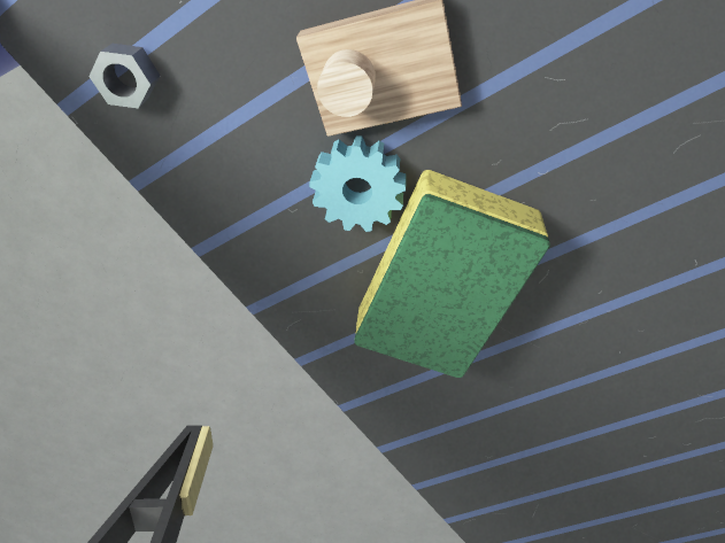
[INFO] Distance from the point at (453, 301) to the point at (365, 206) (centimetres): 6.9
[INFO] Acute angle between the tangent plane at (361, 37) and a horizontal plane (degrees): 0
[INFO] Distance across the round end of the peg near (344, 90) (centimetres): 2.4
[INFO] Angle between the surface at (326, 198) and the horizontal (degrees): 0
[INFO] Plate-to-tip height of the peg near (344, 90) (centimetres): 1.9
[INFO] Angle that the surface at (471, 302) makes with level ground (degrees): 0
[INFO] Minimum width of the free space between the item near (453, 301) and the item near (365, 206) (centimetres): 0.4
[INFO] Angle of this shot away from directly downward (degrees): 36
